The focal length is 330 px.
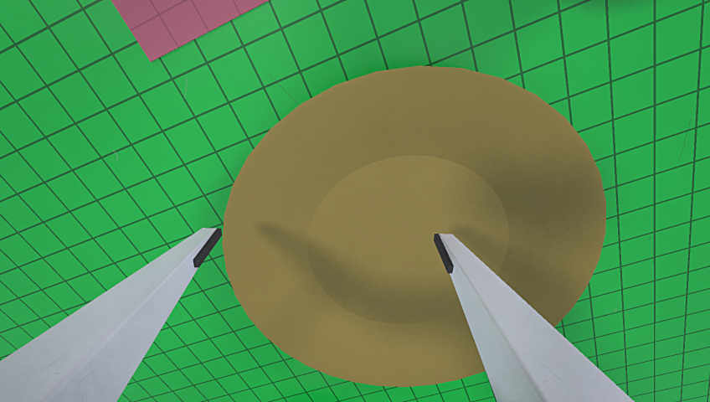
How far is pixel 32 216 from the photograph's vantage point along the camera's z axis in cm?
22.3

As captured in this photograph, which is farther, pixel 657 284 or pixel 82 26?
pixel 657 284

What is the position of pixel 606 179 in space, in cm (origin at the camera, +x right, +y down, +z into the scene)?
(15.8, -1.3, 21.0)

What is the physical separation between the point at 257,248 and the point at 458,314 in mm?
157

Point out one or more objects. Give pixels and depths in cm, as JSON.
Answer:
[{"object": "plate", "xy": [381, 206], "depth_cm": 21.4}]

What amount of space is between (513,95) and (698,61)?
10.8cm

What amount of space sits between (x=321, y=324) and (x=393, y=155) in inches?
5.50

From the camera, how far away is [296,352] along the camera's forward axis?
0.824ft

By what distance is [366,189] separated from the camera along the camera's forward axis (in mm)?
209

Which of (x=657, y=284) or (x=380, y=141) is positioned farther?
(x=657, y=284)

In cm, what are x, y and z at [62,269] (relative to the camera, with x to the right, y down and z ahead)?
(-21.3, 5.0, 24.2)

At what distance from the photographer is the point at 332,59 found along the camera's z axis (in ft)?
0.590

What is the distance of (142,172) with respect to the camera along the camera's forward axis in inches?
8.23

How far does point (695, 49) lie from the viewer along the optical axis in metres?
0.177

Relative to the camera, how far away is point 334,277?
0.787 ft

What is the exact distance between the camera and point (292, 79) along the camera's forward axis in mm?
184

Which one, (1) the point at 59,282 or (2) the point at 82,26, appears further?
(1) the point at 59,282

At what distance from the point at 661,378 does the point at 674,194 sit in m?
0.189
